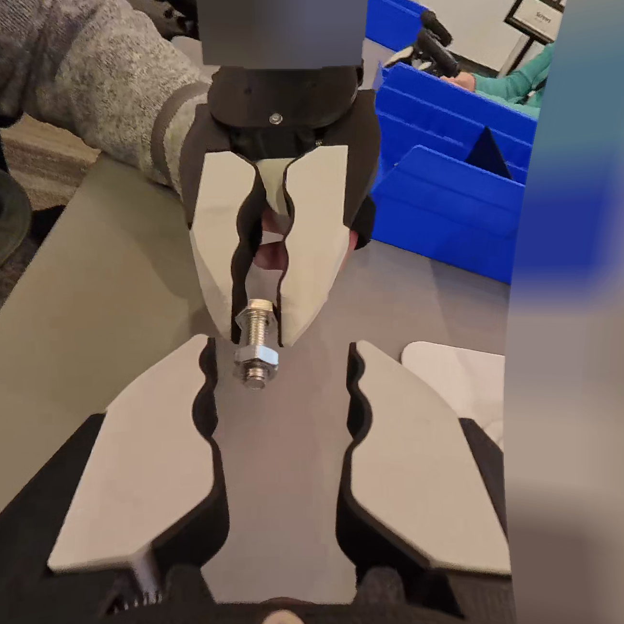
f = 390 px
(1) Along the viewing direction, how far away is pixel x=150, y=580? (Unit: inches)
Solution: 2.3
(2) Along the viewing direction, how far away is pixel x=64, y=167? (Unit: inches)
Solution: 60.7
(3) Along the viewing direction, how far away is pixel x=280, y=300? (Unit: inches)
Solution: 6.3
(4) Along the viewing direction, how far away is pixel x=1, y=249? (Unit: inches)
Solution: 11.3
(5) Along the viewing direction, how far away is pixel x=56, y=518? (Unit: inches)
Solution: 2.4
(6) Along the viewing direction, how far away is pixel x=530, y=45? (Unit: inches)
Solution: 70.0
